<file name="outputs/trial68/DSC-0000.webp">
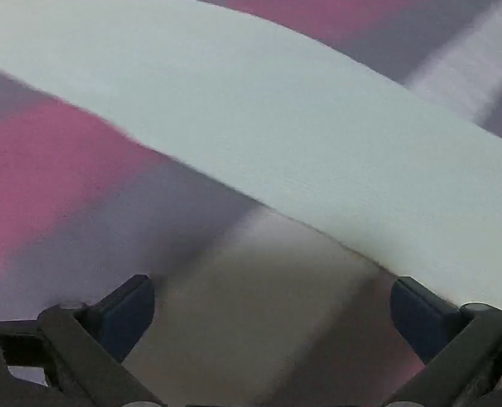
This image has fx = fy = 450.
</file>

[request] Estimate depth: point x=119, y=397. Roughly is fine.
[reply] roughly 7 centimeters
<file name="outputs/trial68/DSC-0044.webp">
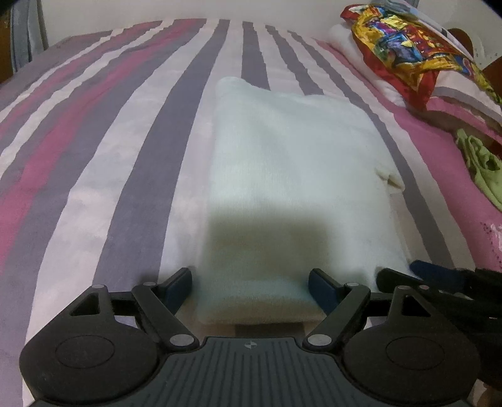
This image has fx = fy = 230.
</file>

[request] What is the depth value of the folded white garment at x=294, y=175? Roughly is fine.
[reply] roughly 18 centimeters
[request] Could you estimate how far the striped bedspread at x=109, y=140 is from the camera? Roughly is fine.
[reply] roughly 21 centimeters
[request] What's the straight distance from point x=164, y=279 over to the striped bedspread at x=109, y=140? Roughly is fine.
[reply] roughly 17 centimeters
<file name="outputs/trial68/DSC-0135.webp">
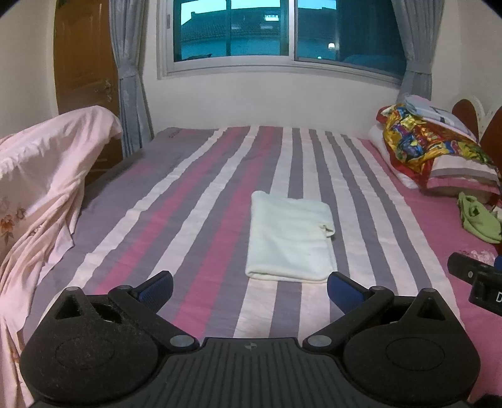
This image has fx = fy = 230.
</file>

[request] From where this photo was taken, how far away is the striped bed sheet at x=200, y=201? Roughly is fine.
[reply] roughly 69 centimeters
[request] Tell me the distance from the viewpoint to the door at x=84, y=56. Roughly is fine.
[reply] roughly 116 centimeters
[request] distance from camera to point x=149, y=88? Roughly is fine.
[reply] roughly 134 centimeters
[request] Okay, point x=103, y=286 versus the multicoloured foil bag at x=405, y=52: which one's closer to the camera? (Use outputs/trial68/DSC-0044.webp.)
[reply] point x=103, y=286
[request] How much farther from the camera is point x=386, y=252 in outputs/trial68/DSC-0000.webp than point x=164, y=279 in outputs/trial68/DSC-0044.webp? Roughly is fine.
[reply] 6 centimeters
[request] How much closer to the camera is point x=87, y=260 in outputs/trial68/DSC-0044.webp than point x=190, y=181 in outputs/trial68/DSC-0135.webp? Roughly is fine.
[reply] 67 centimeters
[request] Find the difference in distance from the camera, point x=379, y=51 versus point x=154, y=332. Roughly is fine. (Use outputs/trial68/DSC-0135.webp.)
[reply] roughly 101 centimeters
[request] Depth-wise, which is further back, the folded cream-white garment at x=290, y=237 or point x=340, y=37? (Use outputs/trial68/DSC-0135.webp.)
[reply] point x=340, y=37
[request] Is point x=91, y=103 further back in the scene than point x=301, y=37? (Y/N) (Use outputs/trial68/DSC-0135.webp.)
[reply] Y
